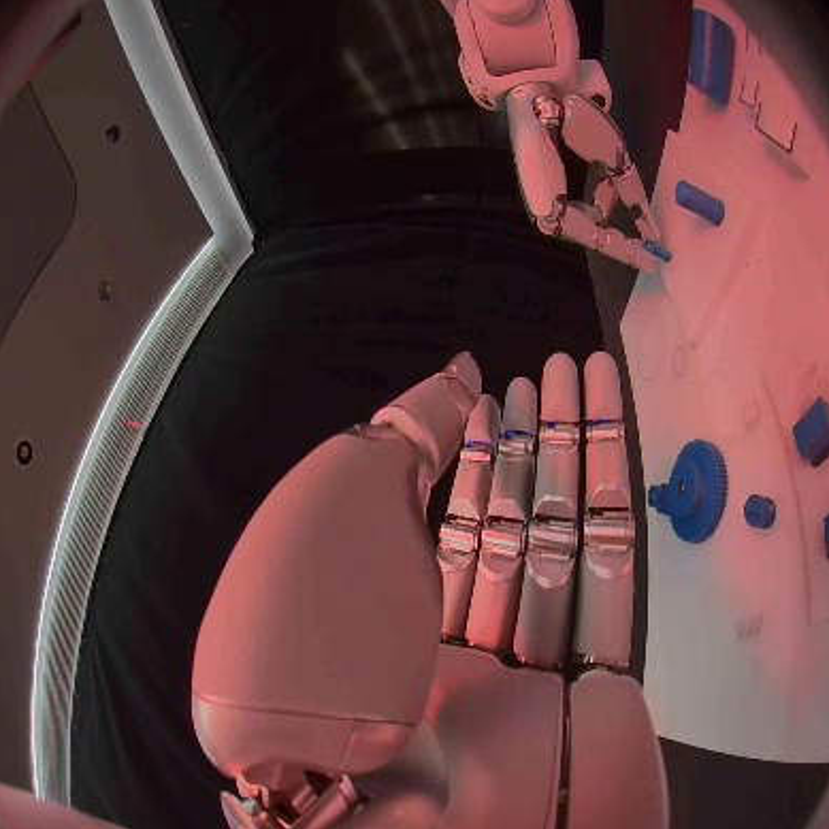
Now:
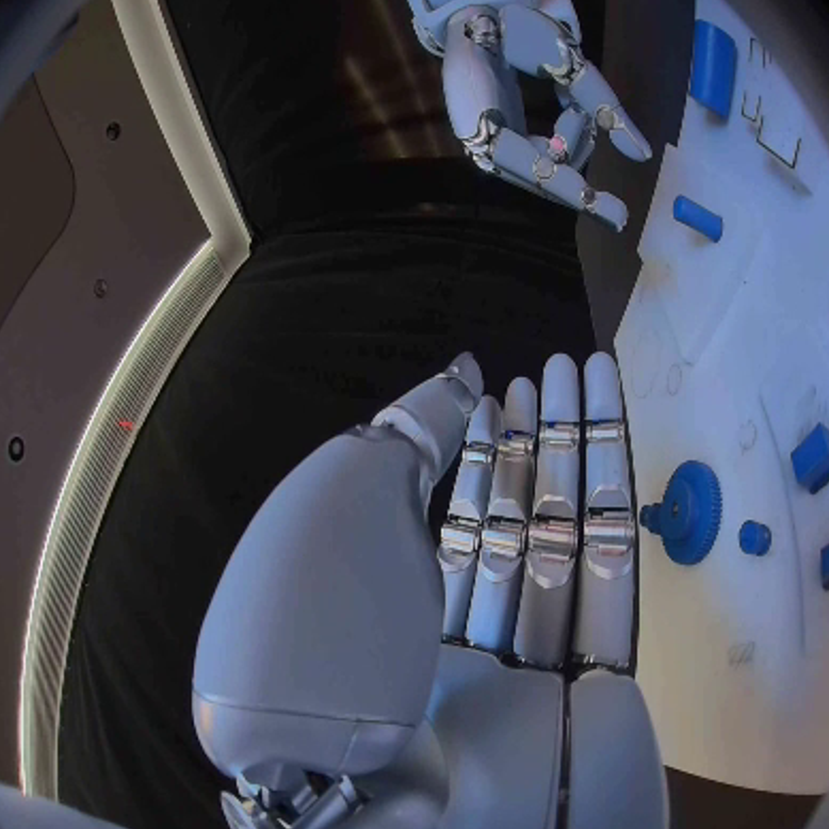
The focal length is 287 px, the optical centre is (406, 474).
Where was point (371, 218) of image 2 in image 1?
[374, 210]
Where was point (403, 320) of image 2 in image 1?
[408, 311]
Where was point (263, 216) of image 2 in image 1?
[265, 212]
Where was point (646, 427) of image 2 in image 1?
[653, 409]
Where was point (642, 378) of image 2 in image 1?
[647, 361]
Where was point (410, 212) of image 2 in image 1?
[412, 203]
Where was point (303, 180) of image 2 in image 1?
[304, 174]
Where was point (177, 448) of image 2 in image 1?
[185, 445]
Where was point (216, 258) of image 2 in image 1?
[219, 256]
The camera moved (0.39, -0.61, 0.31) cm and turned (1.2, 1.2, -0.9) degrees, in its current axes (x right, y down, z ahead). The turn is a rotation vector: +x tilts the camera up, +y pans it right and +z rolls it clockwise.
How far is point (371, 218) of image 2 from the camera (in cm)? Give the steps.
Same point in image 1: (374, 210)
Lens distortion: too large to triangulate
Depth by eye ~ 116.5 cm
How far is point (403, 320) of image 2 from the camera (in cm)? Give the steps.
Same point in image 1: (408, 311)
Lens distortion: too large to triangulate
Depth by eye ~ 86.4 cm
